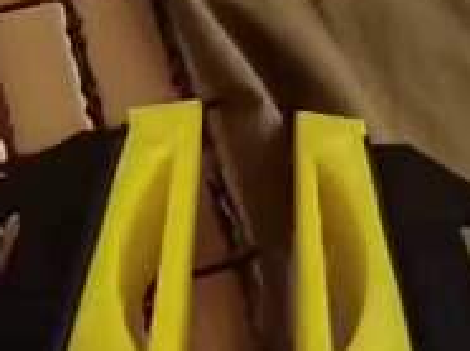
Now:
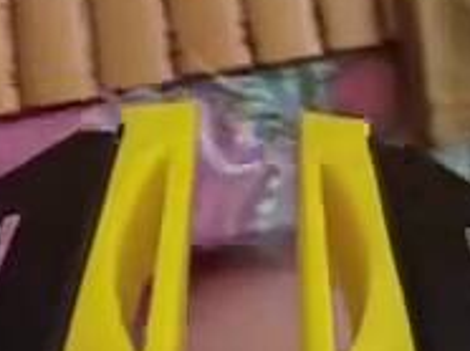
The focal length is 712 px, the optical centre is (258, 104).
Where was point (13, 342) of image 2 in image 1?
on the gripper
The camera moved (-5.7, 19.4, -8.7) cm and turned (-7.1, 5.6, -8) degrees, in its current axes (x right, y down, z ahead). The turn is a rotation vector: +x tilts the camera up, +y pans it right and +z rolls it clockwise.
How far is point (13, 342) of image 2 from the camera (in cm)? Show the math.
Same point in image 1: it moves with the camera, so can't triangulate
Depth: about 7.6 cm
